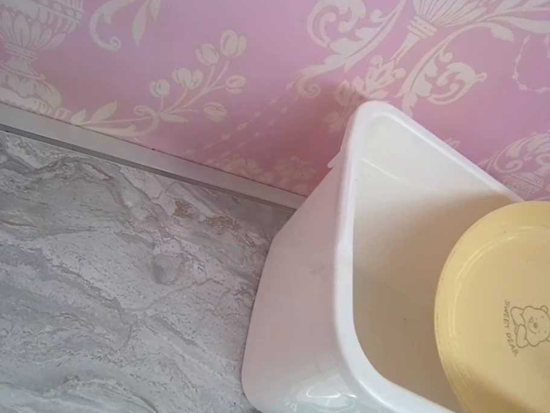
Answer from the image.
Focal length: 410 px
Query: Figure out whether the point at (77, 380) or the point at (168, 250) is nearer the camera.
Result: the point at (77, 380)
Query: distance the point at (252, 257) and the point at (43, 282)
Roughly is fine. Write numbers in words.
Result: one hundred eighty-nine millimetres
Query: Which would the camera see as farther away: the point at (252, 257) or the point at (111, 244)?
Result: the point at (252, 257)
Query: Kindly provide the distance between the point at (164, 245) and the point at (111, 244). Roughly is fine. Write numbers in words.
Result: forty-seven millimetres
Query: distance from the point at (168, 250) to the point at (77, 380)? Roughly is fine. Write numbers in words.
Result: one hundred twenty-six millimetres
